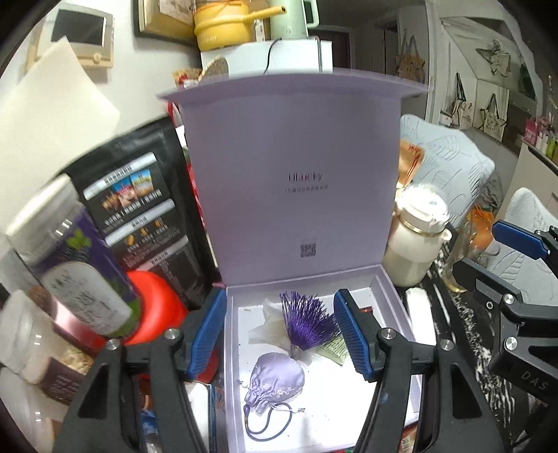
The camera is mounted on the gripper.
Q1. Is the point at (x=241, y=120) nearer the camera than the open lilac box seen at (x=394, y=295) is?
1. Yes
2. No
A1. 1

Q2. From the camera's point of view, is the red container seen at (x=157, y=307) or the lilac satin pouch seen at (x=275, y=380) farther away?
1. the lilac satin pouch
2. the red container
A2. 1

Q3. Along the viewing direction, how far away is the purple tassel seen at (x=309, y=324)?
1. 19.1 inches
2. 4.7 inches
3. 9.4 inches
A3. 3

